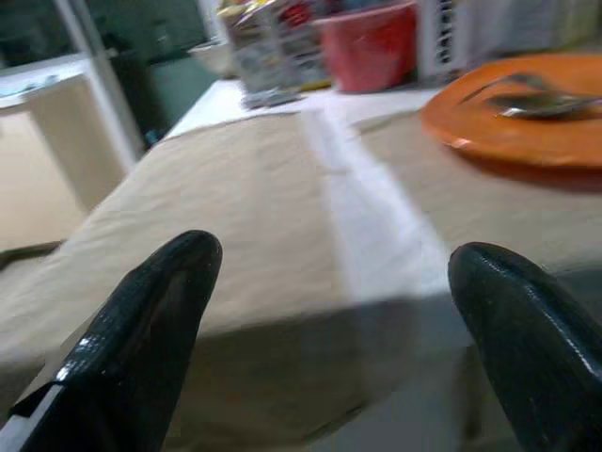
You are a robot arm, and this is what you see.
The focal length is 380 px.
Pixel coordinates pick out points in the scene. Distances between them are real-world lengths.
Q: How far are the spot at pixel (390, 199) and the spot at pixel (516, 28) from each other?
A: 35.7cm
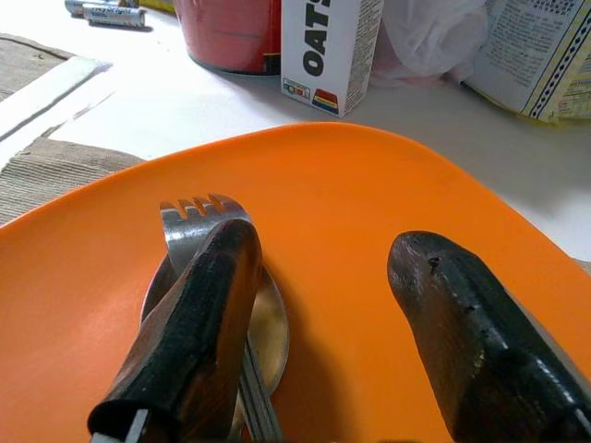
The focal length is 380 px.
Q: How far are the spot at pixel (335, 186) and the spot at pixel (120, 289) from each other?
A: 8.8cm
